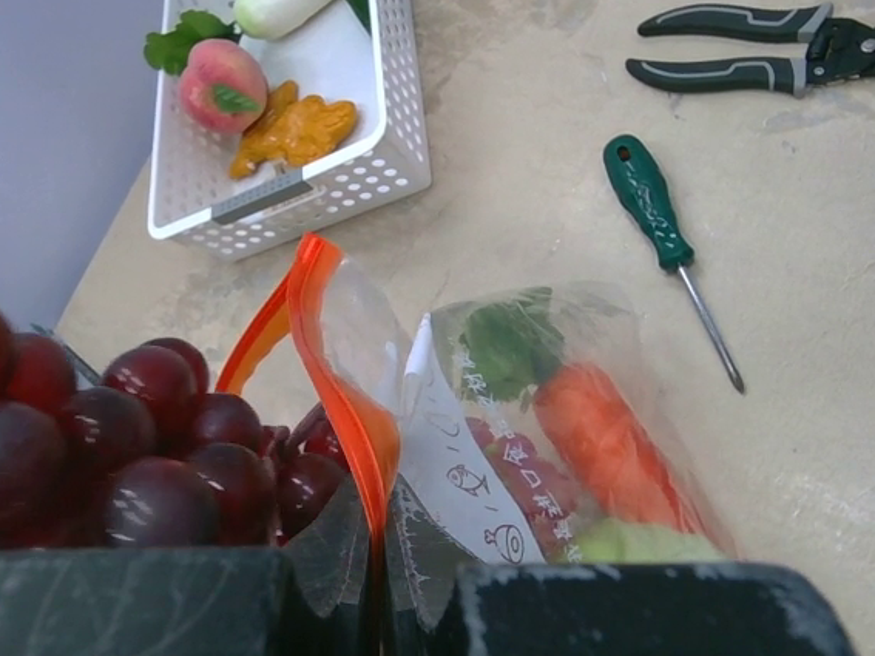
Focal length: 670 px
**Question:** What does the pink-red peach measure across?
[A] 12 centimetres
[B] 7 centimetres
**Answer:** [B] 7 centimetres

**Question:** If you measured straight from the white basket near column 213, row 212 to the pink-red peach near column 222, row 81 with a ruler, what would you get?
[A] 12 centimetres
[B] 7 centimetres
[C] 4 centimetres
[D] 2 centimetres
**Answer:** [A] 12 centimetres

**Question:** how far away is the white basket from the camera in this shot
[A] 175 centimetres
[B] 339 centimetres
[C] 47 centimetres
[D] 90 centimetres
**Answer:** [C] 47 centimetres

